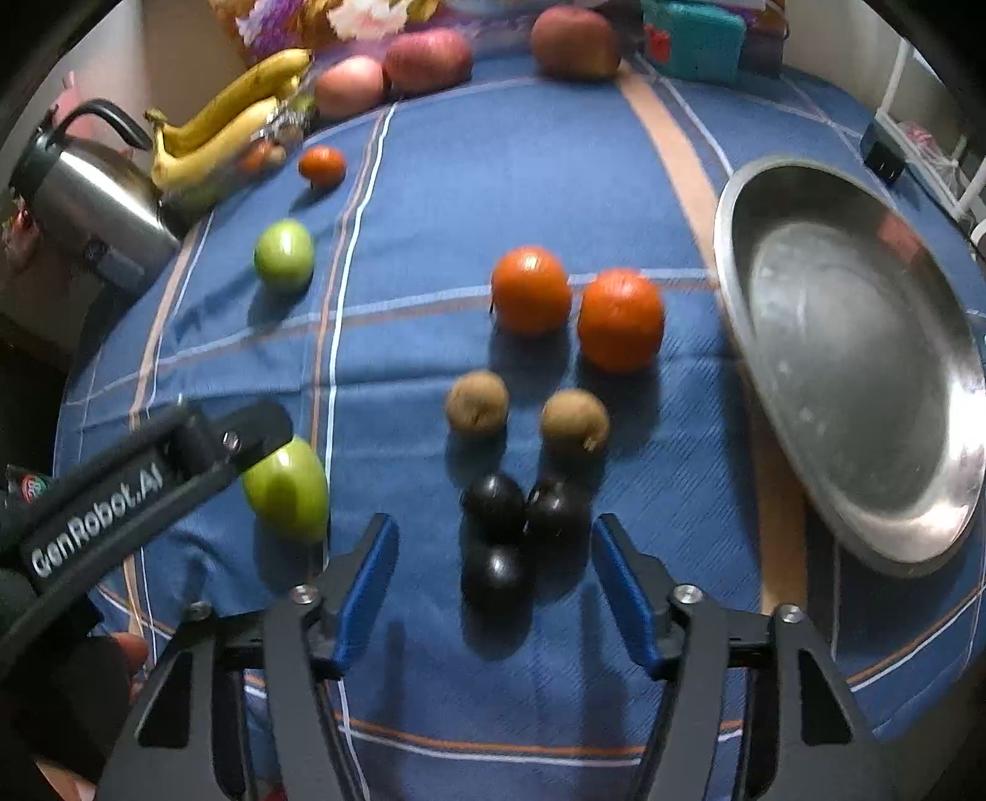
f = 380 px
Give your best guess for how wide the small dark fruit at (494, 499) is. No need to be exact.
Roughly 2 cm
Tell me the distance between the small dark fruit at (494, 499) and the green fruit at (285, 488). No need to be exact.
Roughly 9 cm
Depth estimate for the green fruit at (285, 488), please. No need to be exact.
Roughly 14 cm
